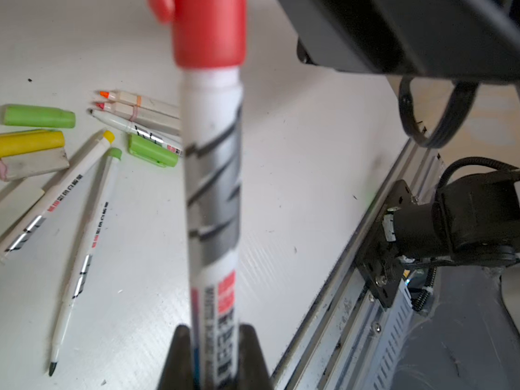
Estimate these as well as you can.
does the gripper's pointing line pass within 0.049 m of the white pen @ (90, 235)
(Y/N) N
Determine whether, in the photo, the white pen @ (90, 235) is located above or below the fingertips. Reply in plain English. The white pen @ (90, 235) appears above the fingertips in the photo.
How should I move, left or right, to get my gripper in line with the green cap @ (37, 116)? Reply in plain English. In the photo, the green cap @ (37, 116) is found to the left of the gripper.
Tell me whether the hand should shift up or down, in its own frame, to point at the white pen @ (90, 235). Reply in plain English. To aim directly at the white pen @ (90, 235), the end effector must shift, in its own frame, down.
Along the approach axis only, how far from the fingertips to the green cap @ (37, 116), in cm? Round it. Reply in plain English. The along-axis distance from the fingertips to the green cap @ (37, 116) works out to 14 cm.
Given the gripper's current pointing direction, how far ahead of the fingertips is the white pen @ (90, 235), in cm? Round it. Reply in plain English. The approach depth from the fingertips to the white pen @ (90, 235) is about 10 cm.
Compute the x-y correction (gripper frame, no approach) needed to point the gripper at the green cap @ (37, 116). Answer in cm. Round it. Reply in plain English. The sideways and vertical offset from the gripper's axis to the green cap @ (37, 116) is 11 cm left and 2 cm up.
